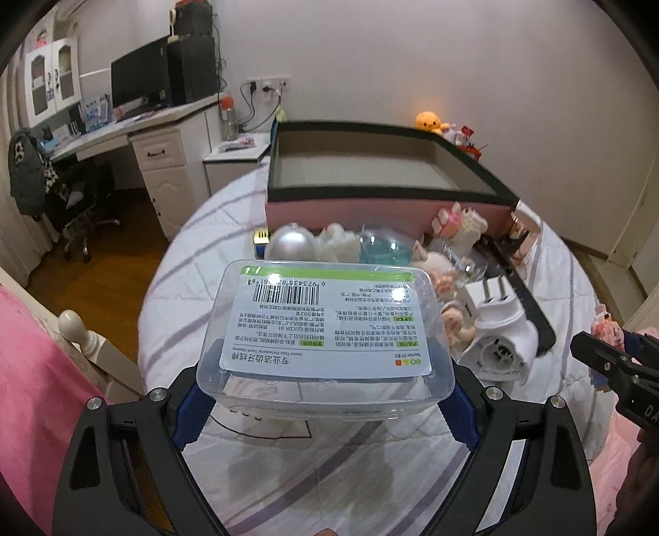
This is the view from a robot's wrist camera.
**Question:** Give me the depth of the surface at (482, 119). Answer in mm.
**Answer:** 1060

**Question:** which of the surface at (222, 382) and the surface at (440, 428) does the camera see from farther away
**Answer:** surface at (440, 428)

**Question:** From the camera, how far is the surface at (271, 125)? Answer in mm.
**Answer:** 1259

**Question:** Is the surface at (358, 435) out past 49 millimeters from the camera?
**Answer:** yes

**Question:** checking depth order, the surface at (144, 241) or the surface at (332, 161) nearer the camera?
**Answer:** surface at (332, 161)

